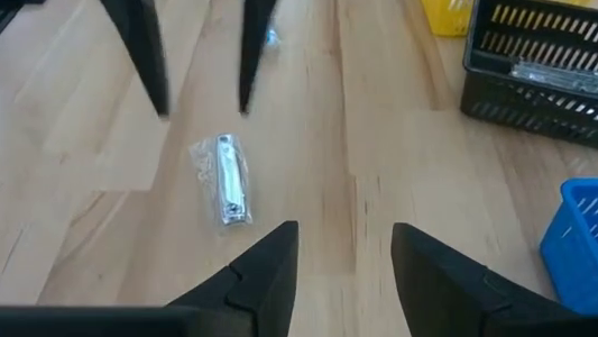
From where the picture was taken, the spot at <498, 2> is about 0.298 meters away.
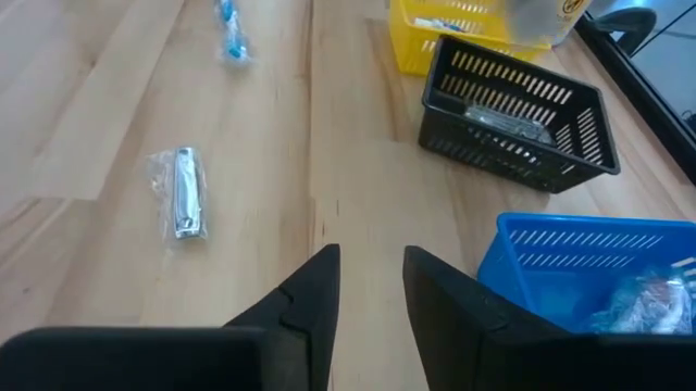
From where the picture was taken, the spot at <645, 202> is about 0.326 meters away.
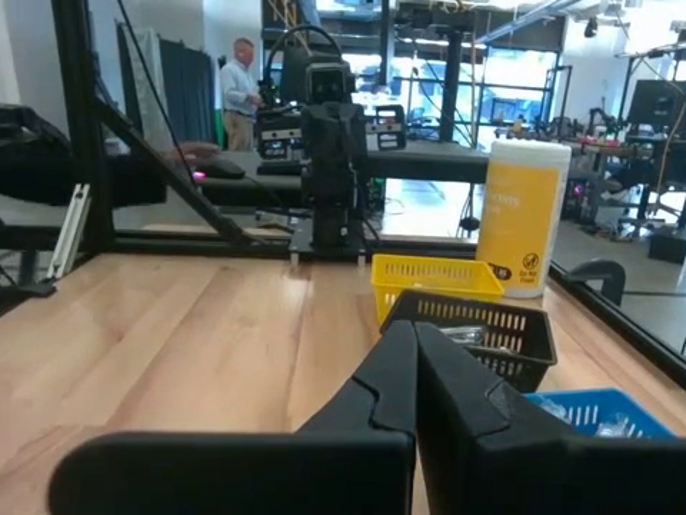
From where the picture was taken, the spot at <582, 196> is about 4.521 meters away.
